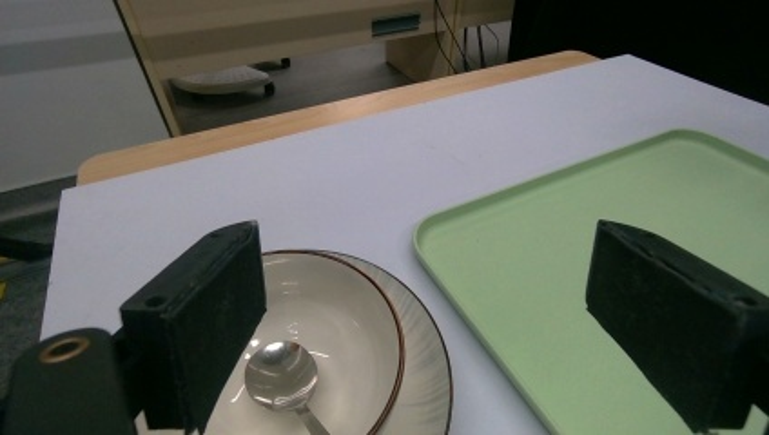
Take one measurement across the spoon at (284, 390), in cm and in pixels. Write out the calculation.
Actual size ~ 3.4 cm
Edges: (250, 397), (316, 385)
Size in pixels = sqrt((316 - 250)**2 + (397 - 385)**2) = 67 px
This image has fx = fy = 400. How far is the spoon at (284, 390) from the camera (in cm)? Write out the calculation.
Depth = focal length * actual size / size in pixels = 400 * 3.4 / 67 = 20.3 cm
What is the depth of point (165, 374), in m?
0.063
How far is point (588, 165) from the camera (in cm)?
39.1
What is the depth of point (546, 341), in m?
0.252
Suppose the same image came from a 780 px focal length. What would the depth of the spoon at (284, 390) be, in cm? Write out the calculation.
Depth = focal length * actual size / size in pixels = 780 * 3.4 / 67 = 39.6 cm
